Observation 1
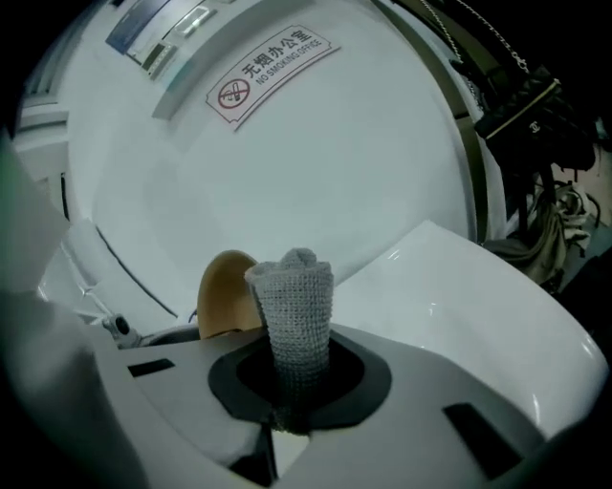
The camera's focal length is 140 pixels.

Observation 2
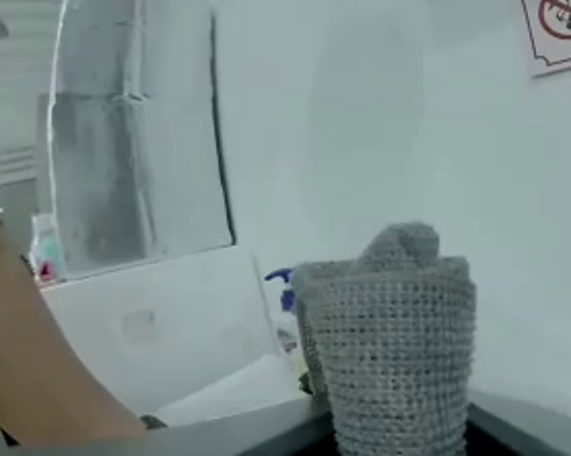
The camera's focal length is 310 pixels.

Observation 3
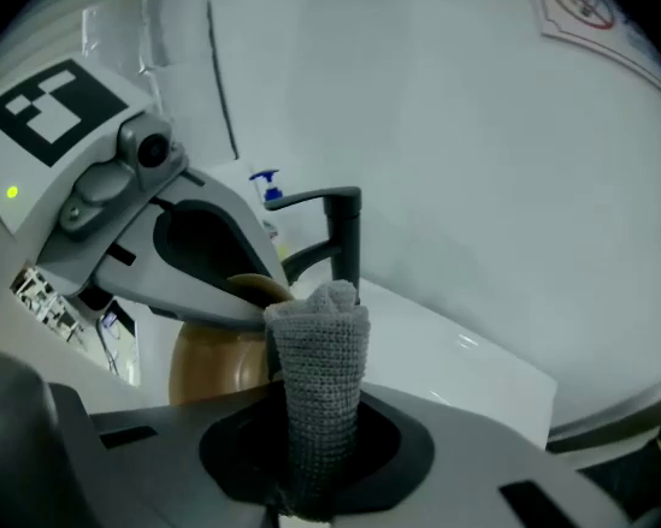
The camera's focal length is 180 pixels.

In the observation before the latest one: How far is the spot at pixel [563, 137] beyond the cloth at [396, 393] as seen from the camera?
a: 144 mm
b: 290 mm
a
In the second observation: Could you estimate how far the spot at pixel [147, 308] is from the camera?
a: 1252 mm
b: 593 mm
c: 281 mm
b
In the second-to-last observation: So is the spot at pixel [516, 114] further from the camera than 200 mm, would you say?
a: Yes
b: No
a
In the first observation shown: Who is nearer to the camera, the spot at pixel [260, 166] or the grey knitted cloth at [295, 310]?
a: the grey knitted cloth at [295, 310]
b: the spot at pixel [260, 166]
a
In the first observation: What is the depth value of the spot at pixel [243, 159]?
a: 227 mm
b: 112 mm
a
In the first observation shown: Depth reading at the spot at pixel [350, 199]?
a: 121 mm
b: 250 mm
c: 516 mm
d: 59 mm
b
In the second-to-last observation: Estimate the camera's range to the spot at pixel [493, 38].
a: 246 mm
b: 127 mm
a
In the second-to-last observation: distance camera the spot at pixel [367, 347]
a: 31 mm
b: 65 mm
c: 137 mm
b
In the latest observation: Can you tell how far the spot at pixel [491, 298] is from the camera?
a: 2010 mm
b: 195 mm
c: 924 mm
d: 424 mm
b
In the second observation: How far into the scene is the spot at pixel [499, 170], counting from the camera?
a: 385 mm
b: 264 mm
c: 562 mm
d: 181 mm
b
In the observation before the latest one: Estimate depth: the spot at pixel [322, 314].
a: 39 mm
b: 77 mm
b
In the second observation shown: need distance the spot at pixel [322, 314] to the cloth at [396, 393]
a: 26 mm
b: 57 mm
a
